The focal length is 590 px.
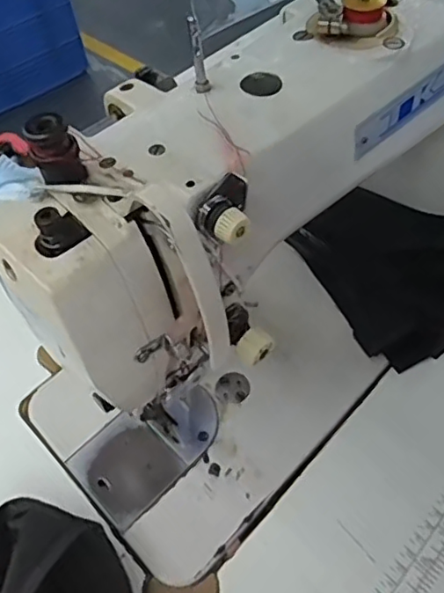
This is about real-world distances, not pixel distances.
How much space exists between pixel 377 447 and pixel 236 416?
0.317 ft

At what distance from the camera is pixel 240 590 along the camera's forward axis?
360mm

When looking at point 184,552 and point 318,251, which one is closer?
point 184,552

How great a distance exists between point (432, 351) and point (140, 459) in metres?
0.217

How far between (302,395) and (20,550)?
19.7 centimetres

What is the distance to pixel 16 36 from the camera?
6.364 feet

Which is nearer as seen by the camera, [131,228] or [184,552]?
[131,228]

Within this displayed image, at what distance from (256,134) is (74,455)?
25.9 centimetres

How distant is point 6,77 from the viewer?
2004 mm

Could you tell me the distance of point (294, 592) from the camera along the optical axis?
357 mm

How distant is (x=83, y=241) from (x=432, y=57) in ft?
0.748

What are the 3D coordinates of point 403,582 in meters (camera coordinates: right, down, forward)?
(0.103, 0.159, 0.355)

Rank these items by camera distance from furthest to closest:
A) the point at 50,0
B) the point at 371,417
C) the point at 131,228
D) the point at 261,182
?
the point at 50,0
the point at 371,417
the point at 261,182
the point at 131,228

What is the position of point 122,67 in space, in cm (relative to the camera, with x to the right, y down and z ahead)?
(-38.0, -87.6, 215.5)

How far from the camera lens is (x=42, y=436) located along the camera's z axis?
1.406 feet

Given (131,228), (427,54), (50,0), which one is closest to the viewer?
(131,228)

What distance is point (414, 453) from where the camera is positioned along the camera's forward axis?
0.399 meters

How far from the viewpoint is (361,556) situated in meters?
0.364

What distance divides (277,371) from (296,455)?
0.061 meters

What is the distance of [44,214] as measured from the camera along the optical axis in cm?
22.5

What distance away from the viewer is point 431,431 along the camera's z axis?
0.404 metres

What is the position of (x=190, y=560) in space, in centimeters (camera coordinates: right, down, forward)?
(-1.8, 15.1, 37.1)

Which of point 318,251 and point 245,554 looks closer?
point 245,554
